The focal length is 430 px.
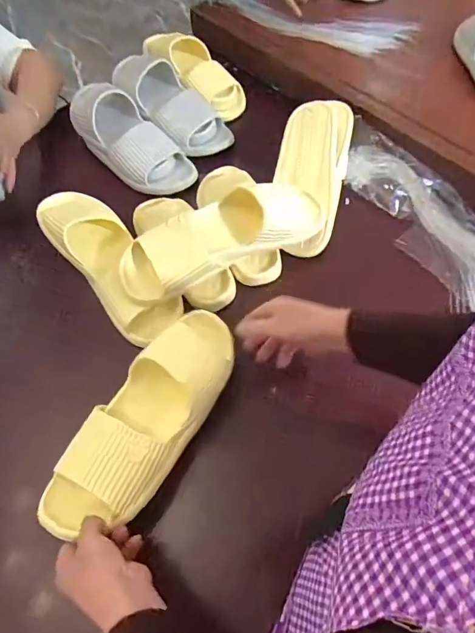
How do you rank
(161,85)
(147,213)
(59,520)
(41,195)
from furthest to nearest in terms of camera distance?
(161,85) → (41,195) → (147,213) → (59,520)

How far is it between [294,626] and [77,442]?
0.282 metres

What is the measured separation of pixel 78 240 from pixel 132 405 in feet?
0.875

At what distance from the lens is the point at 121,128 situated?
0.802 metres

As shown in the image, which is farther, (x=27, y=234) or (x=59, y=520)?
(x=27, y=234)

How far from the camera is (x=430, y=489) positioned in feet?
0.702

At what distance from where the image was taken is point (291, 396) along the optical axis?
1.923 ft

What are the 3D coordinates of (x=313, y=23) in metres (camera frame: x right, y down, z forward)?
(0.155, -0.594, 0.864)

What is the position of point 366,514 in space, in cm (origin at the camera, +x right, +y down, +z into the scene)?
(7.6, 11.6, 25.0)

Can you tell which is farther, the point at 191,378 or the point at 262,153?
the point at 262,153

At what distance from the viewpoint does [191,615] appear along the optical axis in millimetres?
486

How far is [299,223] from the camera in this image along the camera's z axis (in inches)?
24.63

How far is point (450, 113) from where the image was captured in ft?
2.474

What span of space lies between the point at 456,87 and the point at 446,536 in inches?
32.16

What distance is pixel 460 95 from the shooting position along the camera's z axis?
746 mm

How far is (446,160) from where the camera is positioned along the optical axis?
2.205ft

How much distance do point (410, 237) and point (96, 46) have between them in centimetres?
241.8

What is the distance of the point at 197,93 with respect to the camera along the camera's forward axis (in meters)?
0.853

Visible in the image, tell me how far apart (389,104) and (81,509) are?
782 millimetres

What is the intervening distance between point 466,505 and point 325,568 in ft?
0.705

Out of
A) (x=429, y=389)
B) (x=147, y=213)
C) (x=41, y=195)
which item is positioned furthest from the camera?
(x=41, y=195)

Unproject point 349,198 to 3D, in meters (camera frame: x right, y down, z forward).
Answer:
(0.191, -0.201, 0.727)

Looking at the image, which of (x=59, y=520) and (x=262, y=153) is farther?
(x=262, y=153)
